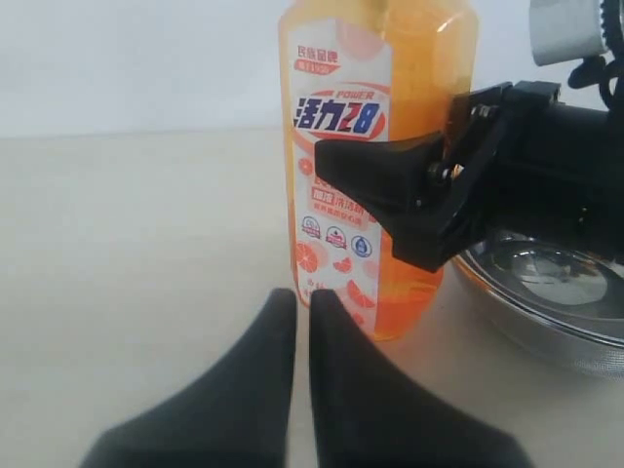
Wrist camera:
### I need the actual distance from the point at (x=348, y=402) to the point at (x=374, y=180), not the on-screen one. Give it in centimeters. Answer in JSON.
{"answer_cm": 15.0}

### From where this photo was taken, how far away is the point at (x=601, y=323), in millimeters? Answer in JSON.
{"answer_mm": 311}

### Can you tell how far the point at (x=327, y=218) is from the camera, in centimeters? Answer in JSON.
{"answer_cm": 27.3}

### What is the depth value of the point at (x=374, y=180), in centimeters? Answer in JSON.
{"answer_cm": 21.0}

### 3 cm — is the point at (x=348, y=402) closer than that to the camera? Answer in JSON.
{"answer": false}

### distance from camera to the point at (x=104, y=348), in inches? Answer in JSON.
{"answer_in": 13.6}

